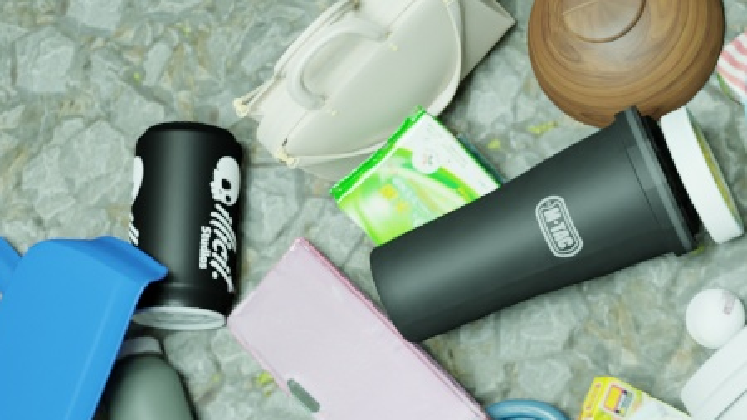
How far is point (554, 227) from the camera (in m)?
0.98
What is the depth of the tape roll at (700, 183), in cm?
102.0
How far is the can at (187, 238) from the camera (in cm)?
115.1
